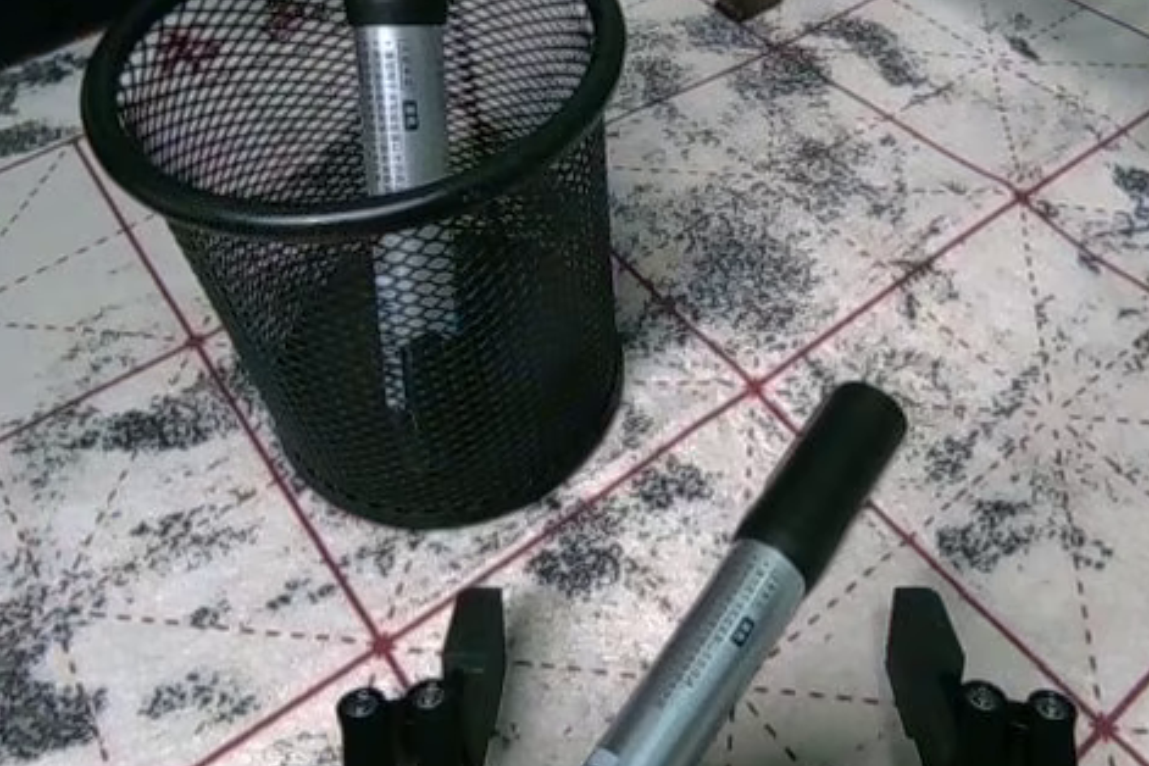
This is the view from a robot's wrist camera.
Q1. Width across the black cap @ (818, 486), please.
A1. That'd be about 1.8 centimetres.

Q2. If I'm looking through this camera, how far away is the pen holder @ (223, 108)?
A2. It's about 19.7 centimetres away.

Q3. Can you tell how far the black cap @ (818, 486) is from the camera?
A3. Close to 20.0 centimetres.

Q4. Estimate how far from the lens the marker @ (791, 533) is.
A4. I'd estimate 19.3 centimetres.

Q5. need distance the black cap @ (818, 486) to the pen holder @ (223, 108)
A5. About 14.6 centimetres apart.

